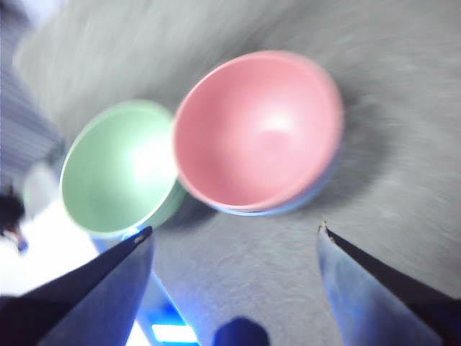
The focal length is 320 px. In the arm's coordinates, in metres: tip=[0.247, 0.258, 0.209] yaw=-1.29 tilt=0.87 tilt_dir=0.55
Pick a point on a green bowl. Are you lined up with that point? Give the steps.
Green bowl: at (120, 187)
Going straight down, the gripper lands at: (297, 288)
Error right in the image ~ -0.205 m
Error up in the image ~ 0.122 m
Image right, in the arm's axes = (cos(yaw), sin(yaw)) = (cos(-1.29), sin(-1.29)) = (0.277, -0.961)
Image up, in the arm's axes = (-sin(yaw), cos(yaw)) = (0.961, 0.277)
Move = error right * image right + error up * image up = -0.205 * (0.277, -0.961) + 0.122 * (0.961, 0.277) = (0.060, 0.231) m
New position = tip + move = (0.247, 0.258) + (0.060, 0.231) = (0.307, 0.489) m
Distance to move = sqrt(0.060**2 + 0.231**2) = 0.239 m
Lined up (within 0.02 m)? 0.239 >= 0.02, so no
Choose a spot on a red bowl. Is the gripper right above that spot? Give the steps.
Red bowl: at (258, 125)
Going straight down, the gripper lands at: (297, 288)
Error right in the image ~ -0.026 m
Error up in the image ~ 0.166 m
Image right, in the arm's axes = (cos(yaw), sin(yaw)) = (cos(-1.29), sin(-1.29)) = (0.277, -0.961)
Image up, in the arm's axes = (-sin(yaw), cos(yaw)) = (0.961, 0.277)
Move = error right * image right + error up * image up = -0.026 * (0.277, -0.961) + 0.166 * (0.961, 0.277) = (0.152, 0.071) m
New position = tip + move = (0.247, 0.258) + (0.152, 0.071) = (0.399, 0.329) m
Distance to move = sqrt(0.152**2 + 0.071**2) = 0.168 m
Lined up (within 0.02 m)? 0.168 >= 0.02, so no
